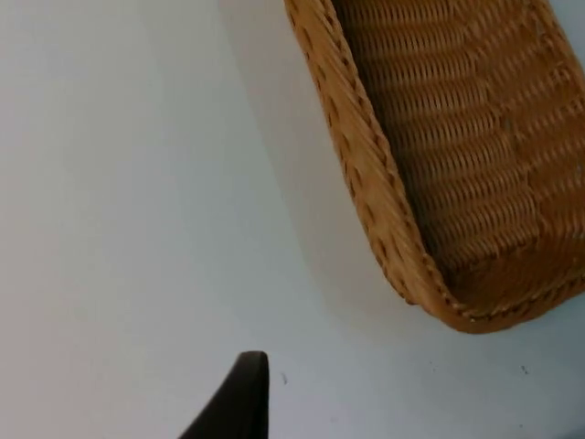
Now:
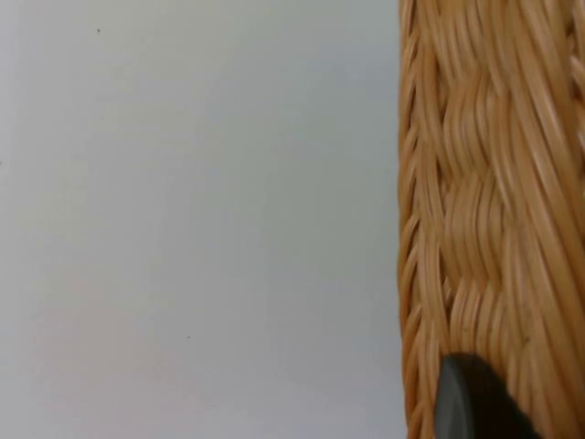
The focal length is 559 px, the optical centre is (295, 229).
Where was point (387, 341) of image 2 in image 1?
out of view
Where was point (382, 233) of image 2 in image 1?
out of view
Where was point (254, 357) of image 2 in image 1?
out of view
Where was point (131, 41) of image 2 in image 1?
out of view
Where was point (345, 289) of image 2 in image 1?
out of view
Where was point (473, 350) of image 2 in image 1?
moved
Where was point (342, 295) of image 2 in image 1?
out of view
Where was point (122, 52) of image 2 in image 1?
out of view
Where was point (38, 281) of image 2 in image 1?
out of view
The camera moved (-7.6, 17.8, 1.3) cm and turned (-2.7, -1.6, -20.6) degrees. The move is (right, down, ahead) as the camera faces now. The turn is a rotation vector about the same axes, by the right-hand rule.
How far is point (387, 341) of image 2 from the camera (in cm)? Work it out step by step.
Same point in image 1: out of view, so can't triangulate
Depth by eye ≈ 28.5 cm
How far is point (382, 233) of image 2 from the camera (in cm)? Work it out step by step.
Same point in image 1: out of view, so can't triangulate
Depth by eye ≈ 29.0 cm
